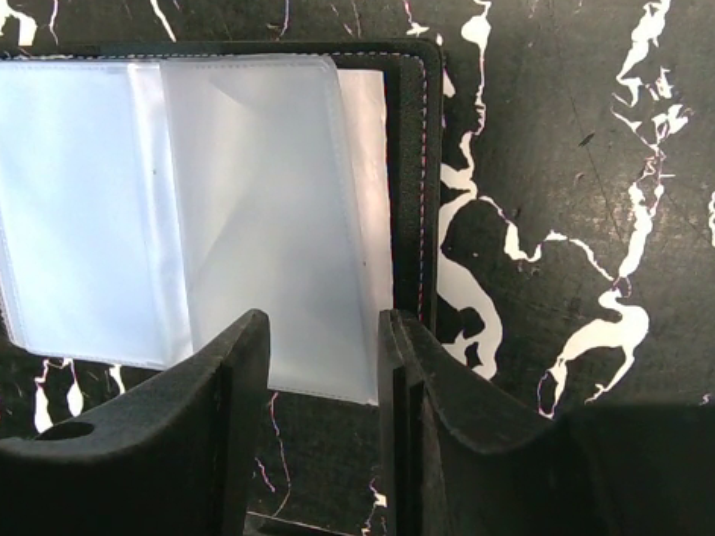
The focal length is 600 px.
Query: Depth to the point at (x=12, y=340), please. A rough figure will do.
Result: I'd estimate 20 cm.
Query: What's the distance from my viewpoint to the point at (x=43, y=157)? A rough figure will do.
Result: 17 cm, roughly.
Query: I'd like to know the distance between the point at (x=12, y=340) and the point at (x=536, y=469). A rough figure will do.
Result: About 21 cm apart.
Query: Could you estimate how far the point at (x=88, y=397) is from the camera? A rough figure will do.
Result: Close to 22 cm.
